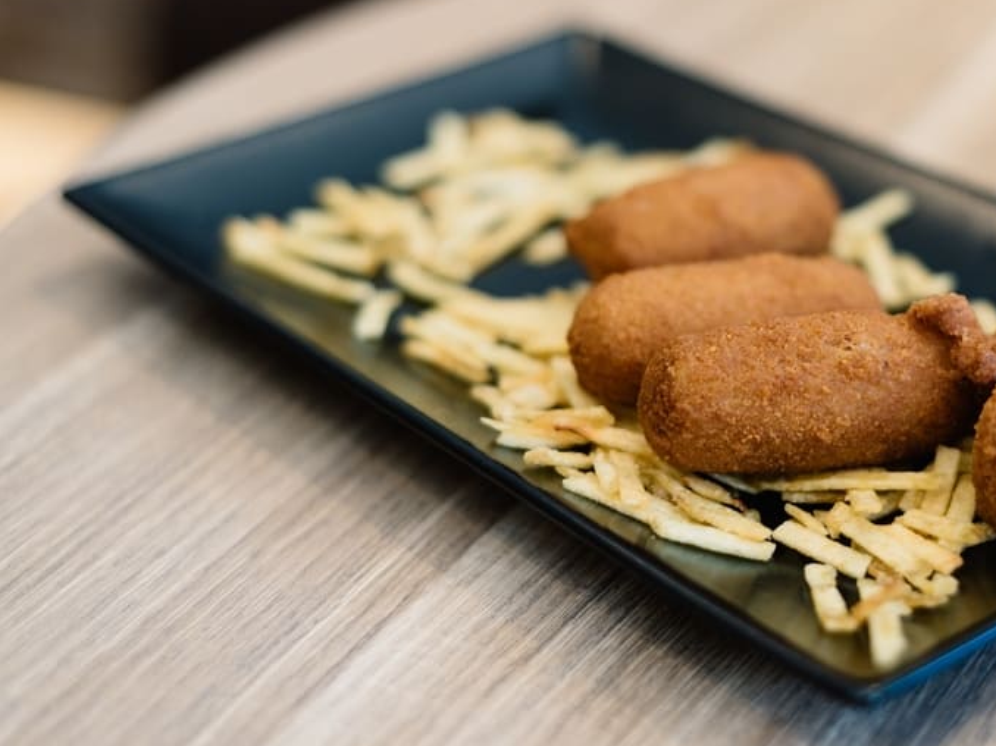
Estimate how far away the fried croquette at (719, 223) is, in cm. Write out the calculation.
Endpoints: (567, 227), (838, 197)
Physical size ≈ 6.4 cm
Size in the image = √((838 − 567)² + (227 − 197)²) = 273 px
Focal length ≈ 2250 px
Depth = focal length × physical size ÷ size in the image = 2250 × 6.4 ÷ 273 = 52.7 cm
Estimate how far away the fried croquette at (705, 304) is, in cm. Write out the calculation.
Endpoints: (576, 377), (855, 266)
Physical size ≈ 6.5 cm
Size in the image = √((855 − 576)² + (377 − 266)²) = 300 px
Depth = focal length × physical size ÷ size in the image = 2250 × 6.5 ÷ 300 = 48.8 cm
